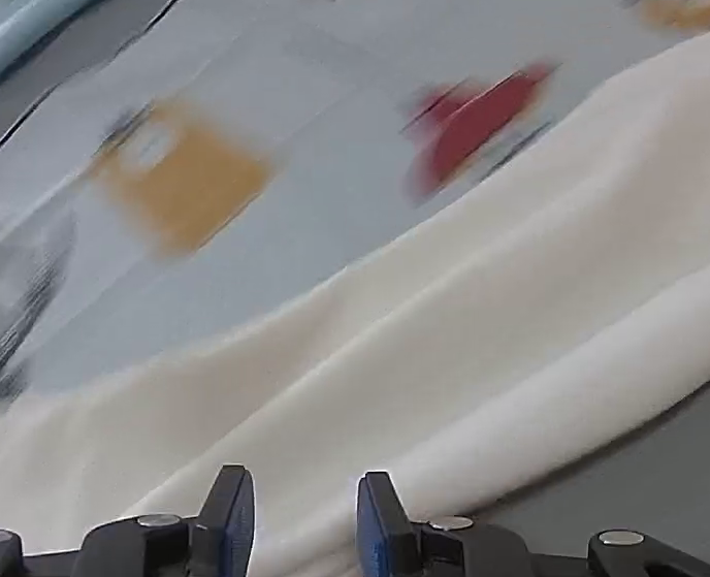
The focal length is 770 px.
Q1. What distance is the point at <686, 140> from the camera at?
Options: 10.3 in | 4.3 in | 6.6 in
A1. 10.3 in

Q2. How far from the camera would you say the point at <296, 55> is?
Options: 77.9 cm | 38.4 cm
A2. 38.4 cm

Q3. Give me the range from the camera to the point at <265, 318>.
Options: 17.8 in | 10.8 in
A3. 10.8 in

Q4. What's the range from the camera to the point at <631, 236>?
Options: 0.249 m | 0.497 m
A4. 0.249 m

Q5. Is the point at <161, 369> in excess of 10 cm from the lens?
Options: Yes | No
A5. Yes

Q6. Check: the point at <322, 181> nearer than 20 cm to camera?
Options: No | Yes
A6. No

